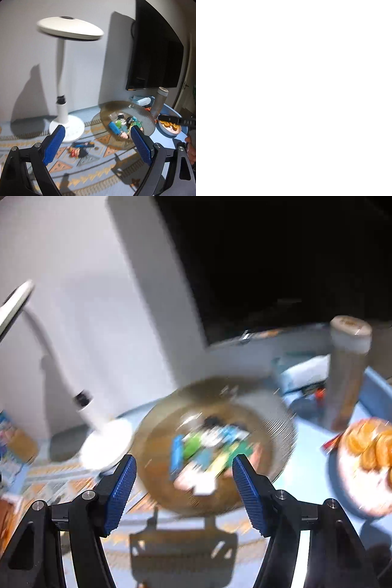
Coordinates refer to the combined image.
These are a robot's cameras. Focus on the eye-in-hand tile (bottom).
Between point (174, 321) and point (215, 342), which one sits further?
point (174, 321)

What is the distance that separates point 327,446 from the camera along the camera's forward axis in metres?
0.25

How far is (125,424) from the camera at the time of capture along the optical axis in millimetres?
441

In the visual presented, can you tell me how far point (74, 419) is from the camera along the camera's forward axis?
1.590ft

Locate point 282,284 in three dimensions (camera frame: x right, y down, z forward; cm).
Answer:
(13.9, -17.3, 23.7)

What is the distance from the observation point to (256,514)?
0.07 metres

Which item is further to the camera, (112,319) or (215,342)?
(112,319)

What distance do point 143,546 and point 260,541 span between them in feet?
0.58

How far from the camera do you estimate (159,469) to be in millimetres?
295

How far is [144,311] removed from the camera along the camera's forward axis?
0.35 meters

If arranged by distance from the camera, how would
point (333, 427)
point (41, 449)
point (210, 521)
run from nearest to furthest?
point (210, 521) < point (333, 427) < point (41, 449)

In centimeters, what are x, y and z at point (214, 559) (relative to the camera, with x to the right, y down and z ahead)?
(3.1, 22.4, 17.4)

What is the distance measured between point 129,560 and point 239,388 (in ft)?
1.22

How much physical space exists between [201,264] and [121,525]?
0.44 metres

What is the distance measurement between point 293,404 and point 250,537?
0.918ft

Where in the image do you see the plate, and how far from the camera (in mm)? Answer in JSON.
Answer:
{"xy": [281, 407], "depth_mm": 287}

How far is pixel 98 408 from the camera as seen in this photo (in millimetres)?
399

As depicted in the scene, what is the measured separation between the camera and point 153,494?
0.736 feet
